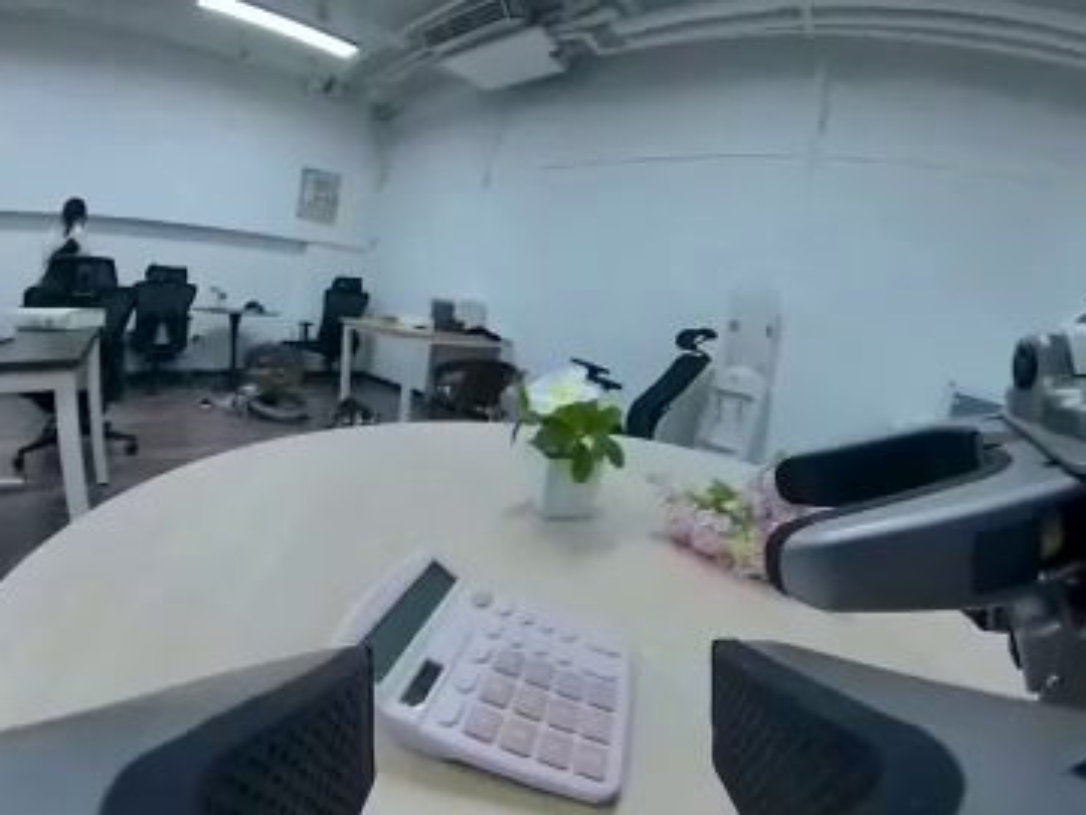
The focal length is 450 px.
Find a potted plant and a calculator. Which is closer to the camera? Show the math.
Potted plant: pixel (565, 412), depth ≈ 43.3 cm
Calculator: pixel (499, 683), depth ≈ 21.9 cm
Depths: 21.9 < 43.3
Closer to the camera: calculator
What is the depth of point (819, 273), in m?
2.42
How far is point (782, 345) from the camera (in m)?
2.59
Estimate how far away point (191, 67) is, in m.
2.95
